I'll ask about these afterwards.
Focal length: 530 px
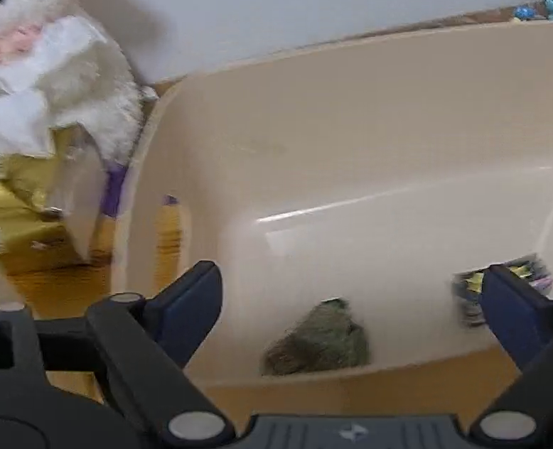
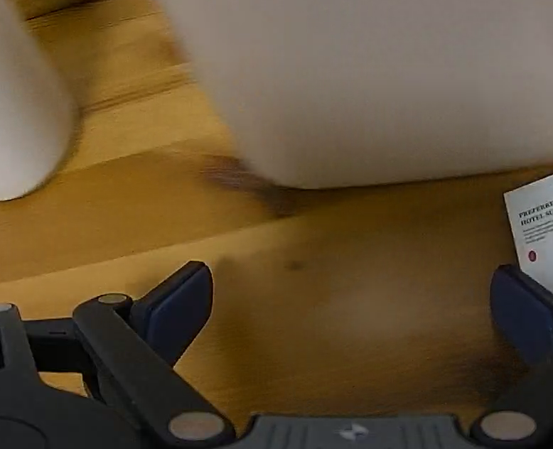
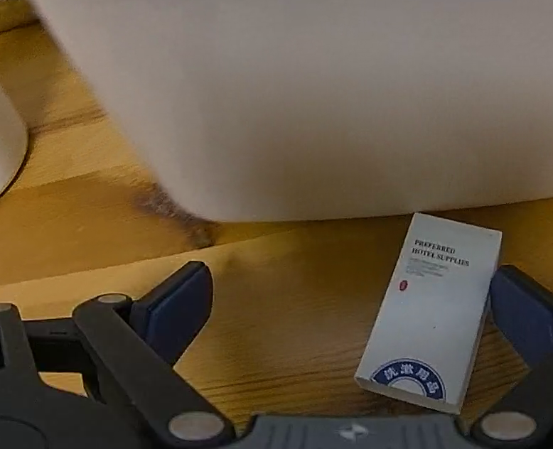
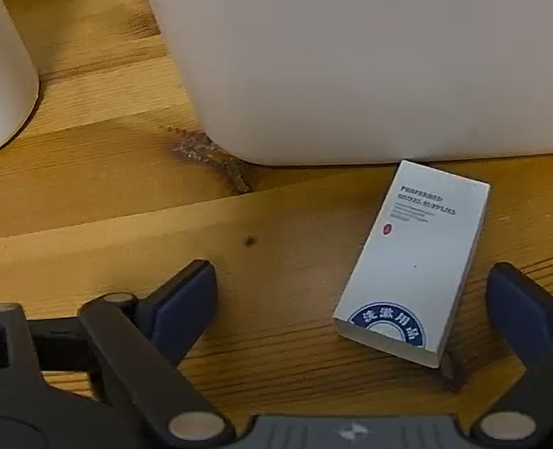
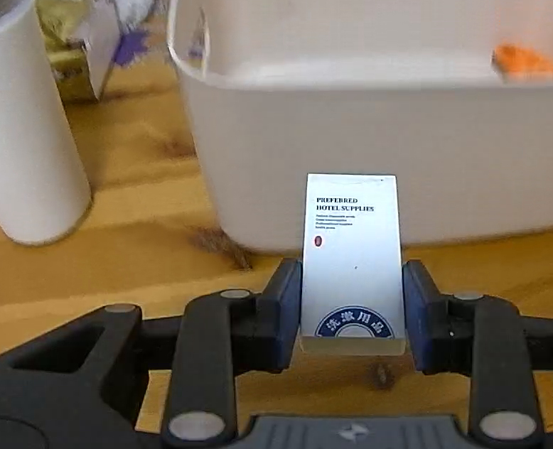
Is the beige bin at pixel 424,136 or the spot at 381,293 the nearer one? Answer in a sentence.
The spot at 381,293 is nearer the lens.
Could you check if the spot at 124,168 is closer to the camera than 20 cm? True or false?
false
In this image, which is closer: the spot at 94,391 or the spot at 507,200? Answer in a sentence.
The closer one is the spot at 94,391.
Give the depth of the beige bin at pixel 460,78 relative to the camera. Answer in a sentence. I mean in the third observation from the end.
I'd say 10.8 cm.
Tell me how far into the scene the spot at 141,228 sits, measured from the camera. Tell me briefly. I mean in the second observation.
Roughly 19.2 cm from the viewpoint.
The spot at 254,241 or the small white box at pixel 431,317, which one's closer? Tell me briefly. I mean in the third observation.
Closer: the small white box at pixel 431,317
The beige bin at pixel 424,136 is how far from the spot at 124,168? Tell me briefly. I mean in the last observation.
Looks like 19.9 cm.
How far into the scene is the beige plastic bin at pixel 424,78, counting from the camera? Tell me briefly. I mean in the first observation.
Maybe 29.8 cm.
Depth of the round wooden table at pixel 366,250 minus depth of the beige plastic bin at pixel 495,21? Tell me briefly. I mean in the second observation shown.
by 6.7 cm
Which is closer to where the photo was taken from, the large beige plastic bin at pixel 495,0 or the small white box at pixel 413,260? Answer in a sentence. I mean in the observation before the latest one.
Pretty sure it's the large beige plastic bin.
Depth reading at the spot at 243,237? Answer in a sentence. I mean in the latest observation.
I'd estimate 25.9 cm.
